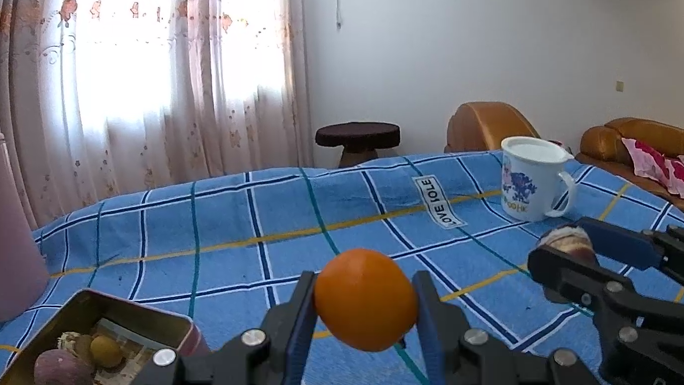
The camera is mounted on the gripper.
- In terms of distance from the camera, is the blue checked cloth @ (223, 249) closer or farther than the round orange fruit @ (366, 301)?
- farther
- Horizontally, relative to the blue checked cloth @ (223, 249), is the round orange fruit @ (366, 301) left or right in the picture?
- right
- Fingers open to 5.1 centimeters. Is the round orange fruit @ (366, 301) too wide for them? Write 1 for yes and 0 for no.
- 0
